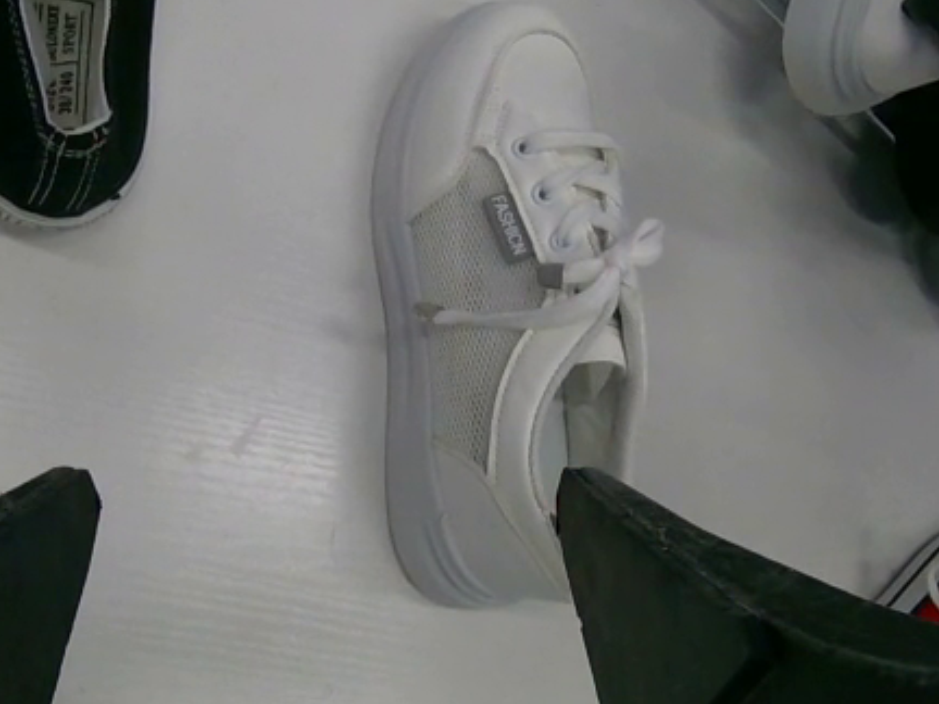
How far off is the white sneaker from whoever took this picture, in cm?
about 29.5 cm
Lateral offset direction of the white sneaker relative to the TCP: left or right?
right
